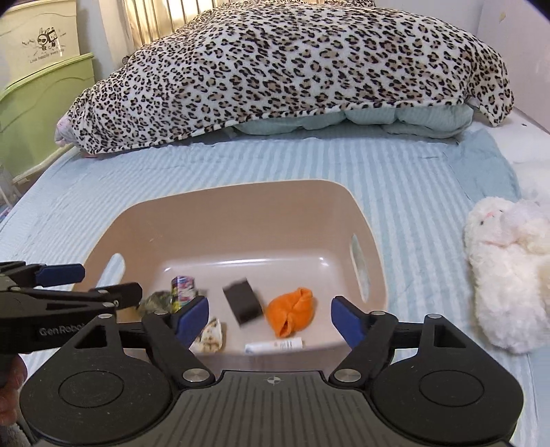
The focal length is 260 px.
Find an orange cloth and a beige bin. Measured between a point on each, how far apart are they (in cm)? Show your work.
Orange cloth: at (289, 312), depth ≈ 26.2 cm
Beige bin: at (285, 236), depth ≈ 32.9 cm
Gap in the image plane ≈ 8.1 cm
Depth gap = 32.9 − 26.2 = 6.7 cm
Straight-line distance = √(gap in the image plane² + depth gap²) = √(8.1² + 6.7²) = 10.5 cm
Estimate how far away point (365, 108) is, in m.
0.514
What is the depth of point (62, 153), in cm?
84.0
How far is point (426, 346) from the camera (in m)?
0.064
